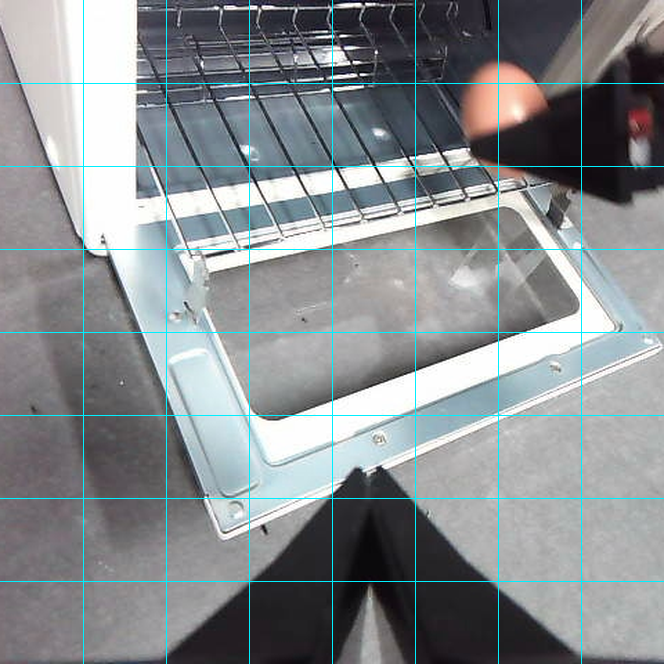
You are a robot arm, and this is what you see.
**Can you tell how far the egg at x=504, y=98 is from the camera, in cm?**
~32.2 centimeters

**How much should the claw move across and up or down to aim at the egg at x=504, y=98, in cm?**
Right by 6.7 centimeters; up by 7.0 centimeters

